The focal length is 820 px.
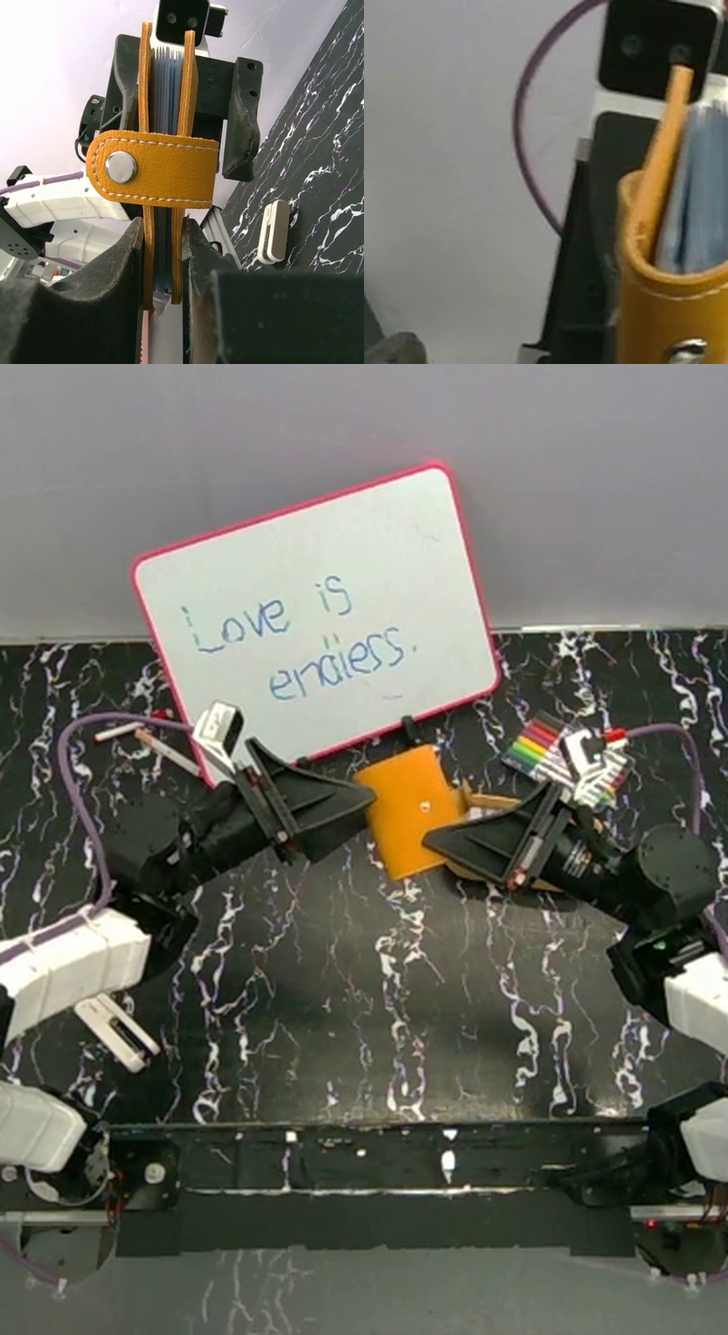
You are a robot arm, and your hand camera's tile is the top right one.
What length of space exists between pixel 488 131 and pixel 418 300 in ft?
0.59

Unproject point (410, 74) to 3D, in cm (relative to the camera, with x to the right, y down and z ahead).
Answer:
(-11.3, -8.9, 71.9)

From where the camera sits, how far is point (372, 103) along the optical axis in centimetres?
72.9

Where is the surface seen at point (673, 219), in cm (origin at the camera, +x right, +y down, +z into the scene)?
(2.1, 0.6, 13.0)

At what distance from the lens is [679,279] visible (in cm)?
11.8

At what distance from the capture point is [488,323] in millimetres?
787

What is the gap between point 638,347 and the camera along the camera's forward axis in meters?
0.13

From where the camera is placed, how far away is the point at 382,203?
75.5 cm

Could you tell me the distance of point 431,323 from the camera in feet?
2.60

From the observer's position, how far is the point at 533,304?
2.547 feet

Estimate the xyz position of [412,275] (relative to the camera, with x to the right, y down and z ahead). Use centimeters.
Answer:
(-12.3, 8.9, 77.5)

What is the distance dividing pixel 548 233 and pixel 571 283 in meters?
0.47

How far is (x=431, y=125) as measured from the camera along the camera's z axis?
2.399ft

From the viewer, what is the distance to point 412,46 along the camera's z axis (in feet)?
2.34
